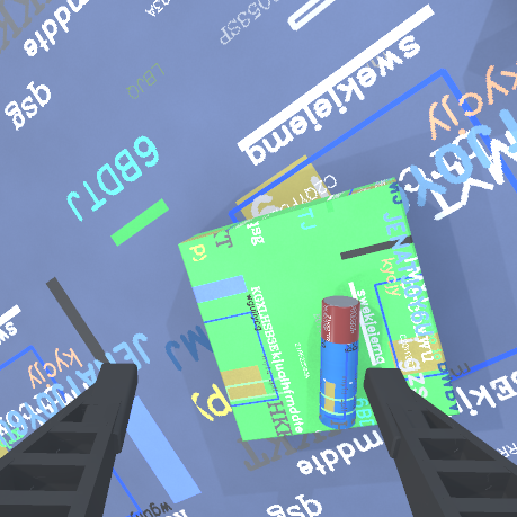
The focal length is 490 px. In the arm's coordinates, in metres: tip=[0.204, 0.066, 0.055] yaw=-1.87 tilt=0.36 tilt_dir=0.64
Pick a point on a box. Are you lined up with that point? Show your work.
Box: at (283, 296)
Going straight down, the gripper lands at: (287, 305)
Gap right in the image: about -0.002 m
Gap up in the image: about 0.004 m
Image right, in the arm's axes = (cos(yaw), sin(yaw)) = (cos(-1.87), sin(-1.87)) = (-0.295, -0.956)
Image up, in the arm's axes = (-sin(yaw), cos(yaw)) = (0.956, -0.295)
Move = gap right * image right + gap up * image up = -0.002 * (-0.295, -0.956) + 0.004 * (0.956, -0.295) = (0.004, 0.001) m
Target = tip + move = (0.204, 0.066) + (0.004, 0.001) = (0.208, 0.067) m
Distance to move = sqrt(0.004^2 + 0.001^2) = 0.004 m
Lined up (within 0.02 m)? 0.004 < 0.02, so yes
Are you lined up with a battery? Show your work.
Battery: at (339, 360)
Going straight down, the gripper lands at: (287, 305)
Gap right in the image: about 0.022 m
Gap up in the image: about -0.014 m
Image right, in the arm's axes = (cos(yaw), sin(yaw)) = (cos(-1.87), sin(-1.87)) = (-0.295, -0.956)
Image up, in the arm's axes = (-sin(yaw), cos(yaw)) = (0.956, -0.295)
Move = gap right * image right + gap up * image up = 0.022 * (-0.295, -0.956) + (-0.014) * (0.956, -0.295) = (-0.020, -0.017) m
Target = tip + move = (0.204, 0.066) + (-0.020, -0.017) = (0.184, 0.049) m
Distance to move = sqrt((-0.020)^2 + (-0.017)^2) = 0.026 m
Lined up (within 0.02 m)? 0.026 >= 0.02, so no
